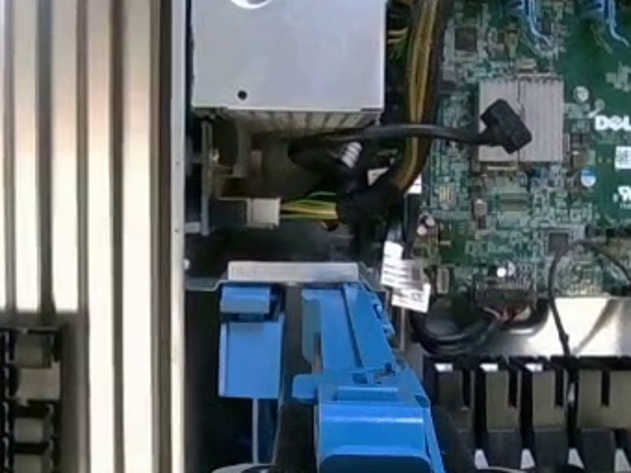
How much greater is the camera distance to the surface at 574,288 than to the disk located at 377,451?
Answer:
27.9 cm
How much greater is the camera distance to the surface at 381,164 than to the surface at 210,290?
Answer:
14.1 cm
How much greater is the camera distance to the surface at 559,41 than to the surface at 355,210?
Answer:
6.5 cm
